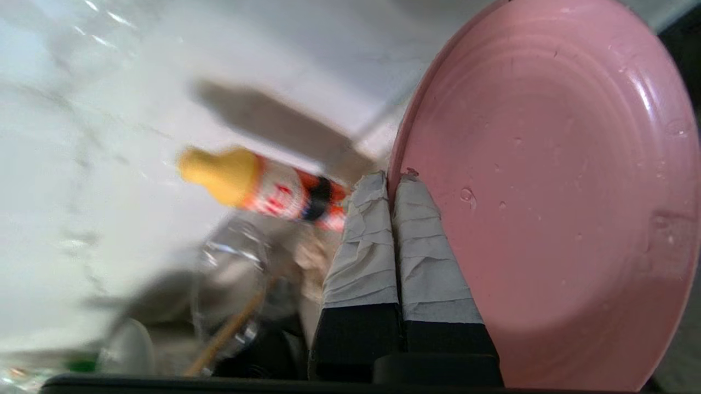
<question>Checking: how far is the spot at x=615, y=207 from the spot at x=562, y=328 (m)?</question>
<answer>0.076 m</answer>
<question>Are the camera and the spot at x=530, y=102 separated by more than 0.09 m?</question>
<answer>yes</answer>
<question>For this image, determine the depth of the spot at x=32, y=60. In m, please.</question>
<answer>0.226 m, roughly.</answer>
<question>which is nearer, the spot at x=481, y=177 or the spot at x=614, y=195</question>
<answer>The spot at x=481, y=177 is the nearer one.</answer>
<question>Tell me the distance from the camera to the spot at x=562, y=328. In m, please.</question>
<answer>Close to 0.196 m.</answer>
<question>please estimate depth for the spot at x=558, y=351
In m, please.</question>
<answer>Looks like 0.187 m.</answer>
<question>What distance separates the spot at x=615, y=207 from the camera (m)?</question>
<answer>I'd estimate 0.203 m.</answer>
